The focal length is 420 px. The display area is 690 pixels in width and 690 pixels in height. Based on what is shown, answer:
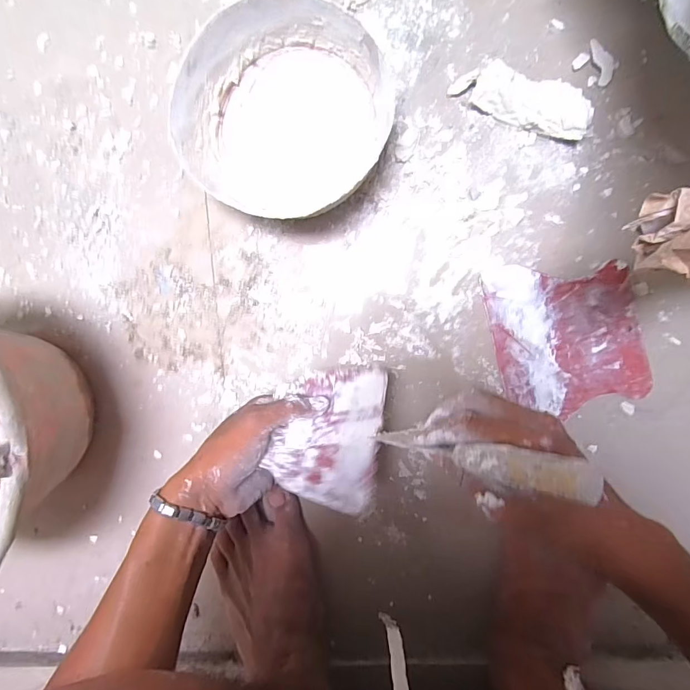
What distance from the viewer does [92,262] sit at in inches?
17.57

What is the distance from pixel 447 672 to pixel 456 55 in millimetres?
581

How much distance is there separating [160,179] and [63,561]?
0.435 meters

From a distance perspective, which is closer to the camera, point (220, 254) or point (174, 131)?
point (174, 131)

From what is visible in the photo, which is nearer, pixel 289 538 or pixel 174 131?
pixel 174 131

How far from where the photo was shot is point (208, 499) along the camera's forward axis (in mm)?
333

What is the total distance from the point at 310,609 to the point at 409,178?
16.93 inches

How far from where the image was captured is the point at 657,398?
420mm

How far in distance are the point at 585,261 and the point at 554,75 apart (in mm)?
178

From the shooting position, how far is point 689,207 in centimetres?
21.0

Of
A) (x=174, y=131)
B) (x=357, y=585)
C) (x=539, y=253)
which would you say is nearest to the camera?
(x=174, y=131)

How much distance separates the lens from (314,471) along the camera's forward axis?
342mm

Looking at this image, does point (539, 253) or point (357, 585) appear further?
point (357, 585)

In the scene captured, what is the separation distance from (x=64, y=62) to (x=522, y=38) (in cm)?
46.7

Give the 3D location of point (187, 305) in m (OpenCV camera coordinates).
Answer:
(-0.167, -0.042, 0.442)

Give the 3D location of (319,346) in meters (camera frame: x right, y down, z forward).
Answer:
(-0.027, 0.001, 0.436)

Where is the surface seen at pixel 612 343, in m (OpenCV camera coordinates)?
(0.253, -0.002, 0.409)

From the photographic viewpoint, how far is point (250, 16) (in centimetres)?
36.2

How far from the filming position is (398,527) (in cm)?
44.7

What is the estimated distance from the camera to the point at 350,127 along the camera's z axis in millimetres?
411

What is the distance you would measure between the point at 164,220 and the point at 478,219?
318 mm

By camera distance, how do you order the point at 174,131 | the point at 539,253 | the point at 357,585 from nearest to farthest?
1. the point at 174,131
2. the point at 539,253
3. the point at 357,585

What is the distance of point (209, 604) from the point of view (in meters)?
0.482
